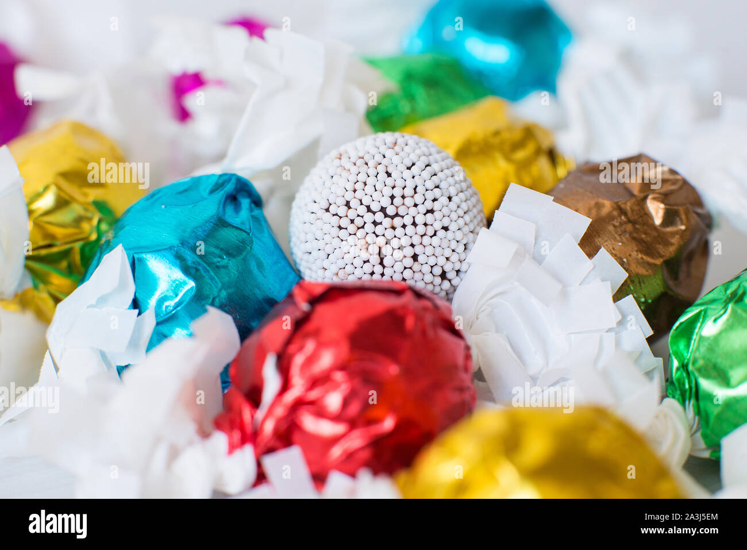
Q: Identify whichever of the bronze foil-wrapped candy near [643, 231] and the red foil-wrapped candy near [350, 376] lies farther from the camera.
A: bronze foil-wrapped candy
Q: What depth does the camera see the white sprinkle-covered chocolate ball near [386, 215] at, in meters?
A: 0.15
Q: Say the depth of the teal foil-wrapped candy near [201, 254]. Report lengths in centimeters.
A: 15
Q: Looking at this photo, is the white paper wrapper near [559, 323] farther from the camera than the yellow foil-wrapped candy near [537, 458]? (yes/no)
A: Yes
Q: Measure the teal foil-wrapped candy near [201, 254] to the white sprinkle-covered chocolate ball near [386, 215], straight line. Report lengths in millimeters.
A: 28
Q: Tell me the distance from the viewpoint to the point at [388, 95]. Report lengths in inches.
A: 8
